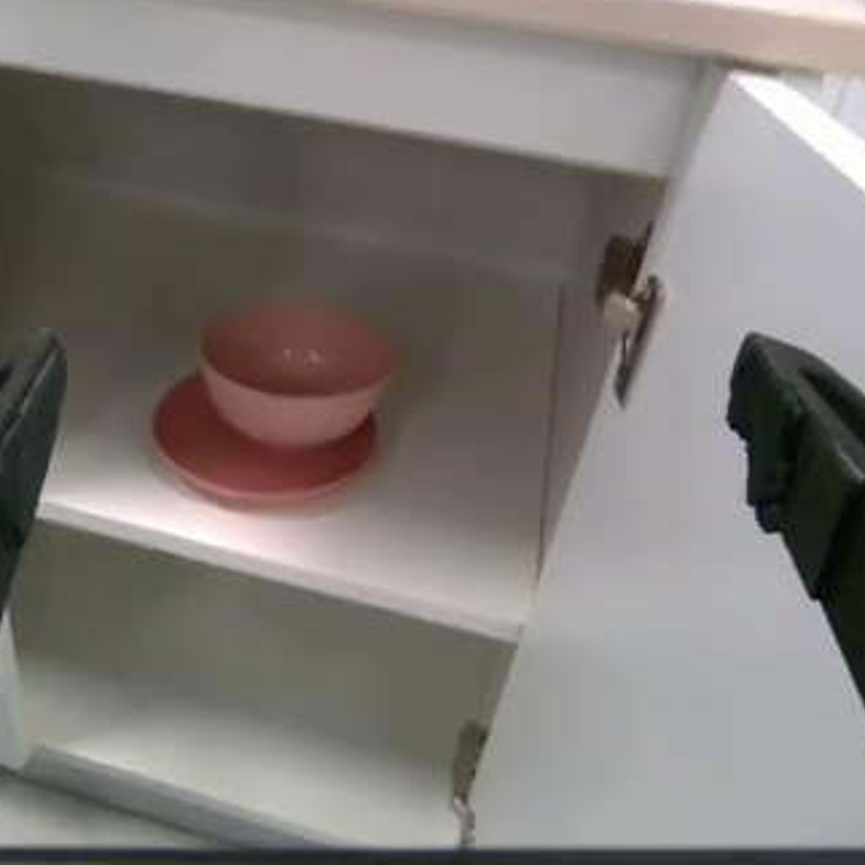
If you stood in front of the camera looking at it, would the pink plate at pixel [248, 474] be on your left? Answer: No
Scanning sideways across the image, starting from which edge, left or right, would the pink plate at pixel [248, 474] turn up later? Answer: Right
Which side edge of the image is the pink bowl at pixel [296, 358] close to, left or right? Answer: Left
